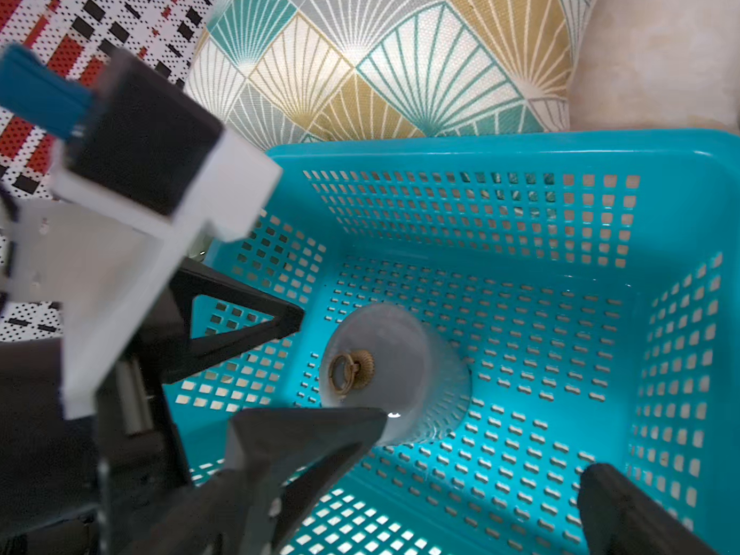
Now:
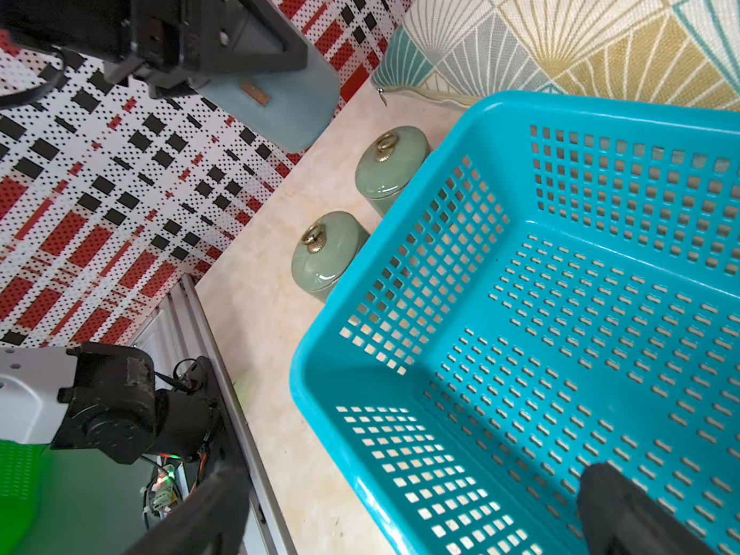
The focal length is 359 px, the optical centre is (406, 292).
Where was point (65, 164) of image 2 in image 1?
out of view
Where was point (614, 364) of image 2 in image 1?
hidden
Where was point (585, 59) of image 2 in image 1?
[321, 112]
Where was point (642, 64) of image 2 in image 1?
[355, 111]
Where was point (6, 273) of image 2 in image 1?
out of view
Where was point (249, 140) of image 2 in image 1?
hidden
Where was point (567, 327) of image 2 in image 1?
hidden
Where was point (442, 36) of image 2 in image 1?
[217, 106]
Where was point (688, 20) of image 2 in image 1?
[367, 77]
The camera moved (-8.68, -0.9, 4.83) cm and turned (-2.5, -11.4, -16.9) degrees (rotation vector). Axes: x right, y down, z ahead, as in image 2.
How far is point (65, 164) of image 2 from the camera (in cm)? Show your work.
In image 1: out of view, so can't triangulate
Depth ≈ 49.5 cm
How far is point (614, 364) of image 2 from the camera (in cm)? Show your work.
In image 1: hidden, so can't triangulate
Depth ≈ 25.6 cm
